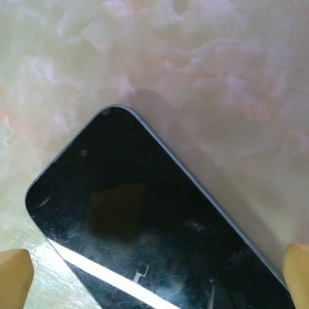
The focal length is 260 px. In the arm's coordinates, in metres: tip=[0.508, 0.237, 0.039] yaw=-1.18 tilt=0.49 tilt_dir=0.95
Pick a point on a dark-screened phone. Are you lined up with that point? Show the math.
Dark-screened phone: at (157, 244)
Going straight down, the gripper lands at: (166, 246)
Gap right in the picture ≈ -0.003 m
Gap up in the picture ≈ 0.000 m
Picture right, in the arm's axes = (cos(yaw), sin(yaw)) = (cos(-1.18), sin(-1.18)) = (0.381, -0.925)
Picture up, in the arm's axes = (-sin(yaw), cos(yaw)) = (0.925, 0.381)
Move = gap right × picture right + gap up × picture up = -0.003 × (0.381, -0.925) + 0.000 × (0.925, 0.381) = (-0.001, 0.003) m
Target = tip + move = (0.508, 0.237) + (-0.001, 0.003) = (0.507, 0.240) m
Distance to move = √((-0.001)² + 0.003²) = 0.003 m
Lined up (within 0.02 m)? 0.003 < 0.02, so yes
